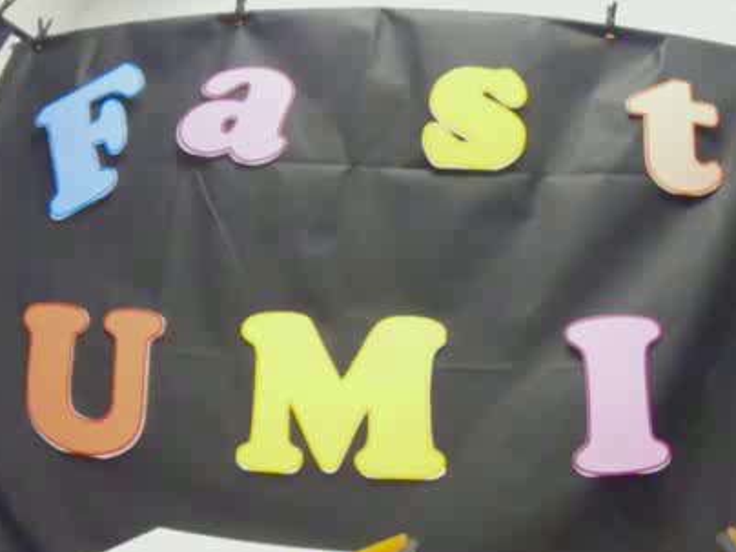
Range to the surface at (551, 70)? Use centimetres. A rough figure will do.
The surface at (551, 70) is at a depth of 106 cm.
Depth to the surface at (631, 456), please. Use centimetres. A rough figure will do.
Seen from the camera, the surface at (631, 456) lies at a depth of 84 cm.
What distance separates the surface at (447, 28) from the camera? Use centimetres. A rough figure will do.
The range from the camera to the surface at (447, 28) is 109 cm.
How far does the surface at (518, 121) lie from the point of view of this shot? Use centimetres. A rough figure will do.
Relative to the camera, the surface at (518, 121) sits at a depth of 103 cm.
